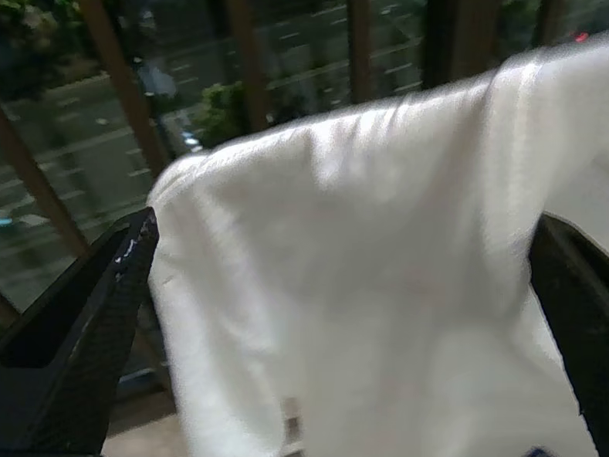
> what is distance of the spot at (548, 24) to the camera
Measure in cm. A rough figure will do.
It's roughly 68 centimetres from the lens.
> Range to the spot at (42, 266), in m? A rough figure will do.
It's about 0.68 metres away.
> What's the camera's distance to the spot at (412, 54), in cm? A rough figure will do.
Close to 66 centimetres.
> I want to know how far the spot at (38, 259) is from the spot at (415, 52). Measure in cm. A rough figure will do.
It's about 57 centimetres.
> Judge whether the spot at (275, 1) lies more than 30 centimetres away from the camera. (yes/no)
Yes.
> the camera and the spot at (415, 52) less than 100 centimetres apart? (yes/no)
Yes.
